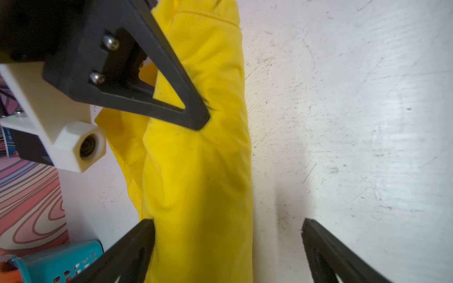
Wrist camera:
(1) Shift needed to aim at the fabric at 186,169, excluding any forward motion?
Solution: 0.025 m left; 0.028 m up.
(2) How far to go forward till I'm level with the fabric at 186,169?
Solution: 0.017 m.
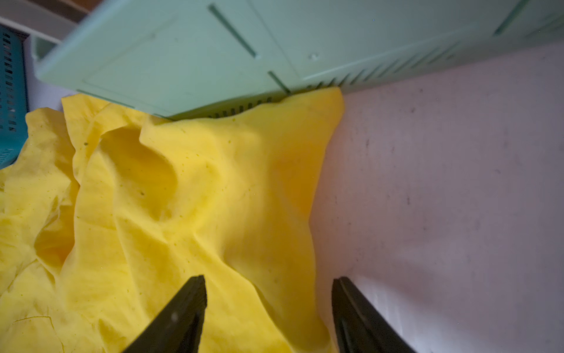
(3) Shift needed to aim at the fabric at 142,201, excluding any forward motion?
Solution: 0.093 m left; 0.012 m up.
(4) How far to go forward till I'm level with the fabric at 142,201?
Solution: 0.052 m.
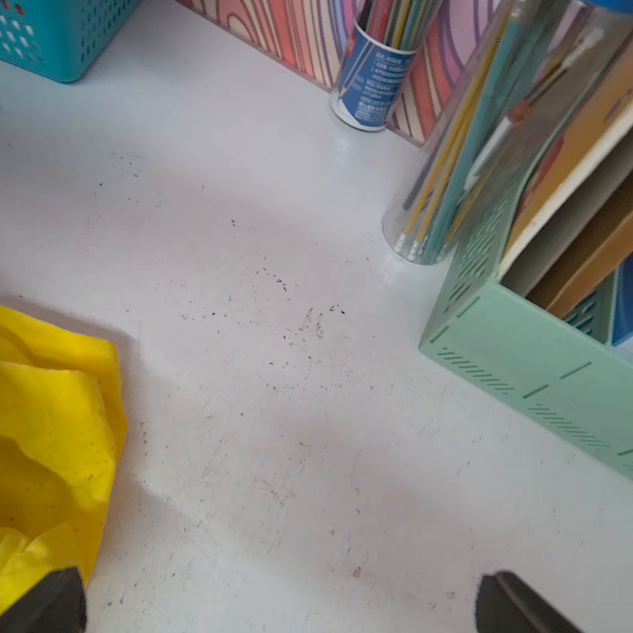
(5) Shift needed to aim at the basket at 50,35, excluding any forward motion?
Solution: 0.197 m left; 0.161 m up.
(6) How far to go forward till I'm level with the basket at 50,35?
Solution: 0.336 m.
